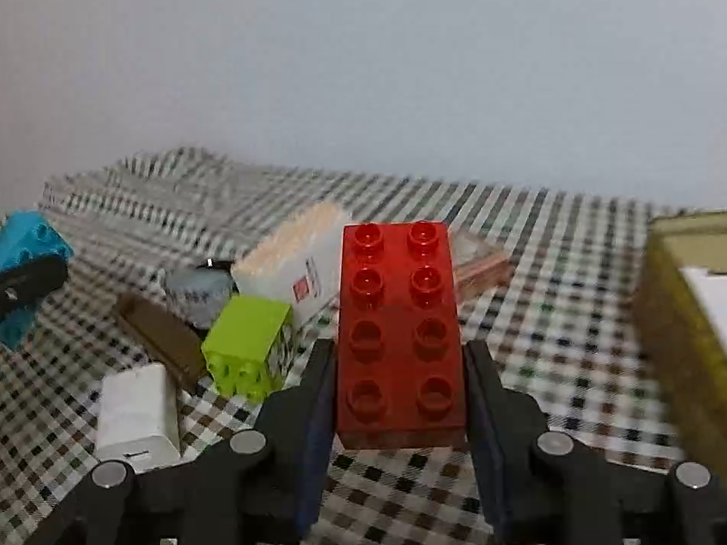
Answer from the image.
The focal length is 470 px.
Prompt: I'm about to grab the red box at 397,335. How wide is it? Reply in plain English.
Response: 3.0 cm

Prompt: Let me know the depth of the red box at 397,335. Reply in plain English.
Response: Somewhere near 11.3 cm.

Prompt: What distance separates the green box at 249,345 from the red box at 397,335? Reply in plain English.
Response: About 9.1 cm apart.

